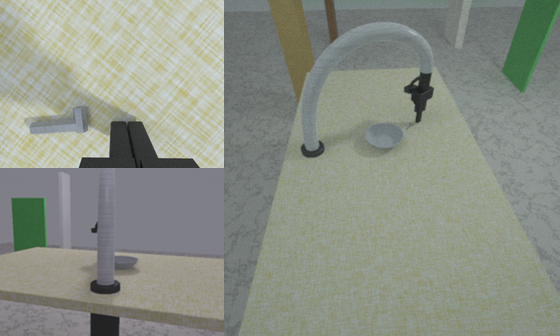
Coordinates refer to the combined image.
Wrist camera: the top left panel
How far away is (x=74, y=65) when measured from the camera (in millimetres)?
133

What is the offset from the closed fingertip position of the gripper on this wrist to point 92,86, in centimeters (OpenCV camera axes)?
(-2.6, -3.4, 0.2)

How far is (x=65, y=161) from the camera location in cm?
14.2

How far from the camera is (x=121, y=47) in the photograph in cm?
12.9

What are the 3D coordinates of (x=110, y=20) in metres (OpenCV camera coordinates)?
(-0.001, -0.046, 0.128)

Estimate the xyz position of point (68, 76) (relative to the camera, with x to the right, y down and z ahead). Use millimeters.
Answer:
(-34, -6, 134)

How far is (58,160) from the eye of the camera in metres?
0.143

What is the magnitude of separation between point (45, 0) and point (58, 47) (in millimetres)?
35

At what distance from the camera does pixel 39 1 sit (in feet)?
0.422

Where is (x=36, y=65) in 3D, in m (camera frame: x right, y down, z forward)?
(-0.058, -0.014, 0.134)

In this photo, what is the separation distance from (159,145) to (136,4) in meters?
0.108

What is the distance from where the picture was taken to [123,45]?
0.129m

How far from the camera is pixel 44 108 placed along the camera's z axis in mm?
138

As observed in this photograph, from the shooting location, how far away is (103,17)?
128 mm

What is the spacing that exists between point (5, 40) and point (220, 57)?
0.160 m

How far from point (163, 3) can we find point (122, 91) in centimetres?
6.9

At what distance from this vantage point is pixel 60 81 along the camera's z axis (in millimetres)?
135

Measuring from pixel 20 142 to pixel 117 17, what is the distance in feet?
0.408

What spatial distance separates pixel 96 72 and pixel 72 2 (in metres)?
0.053

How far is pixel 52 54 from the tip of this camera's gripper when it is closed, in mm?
81
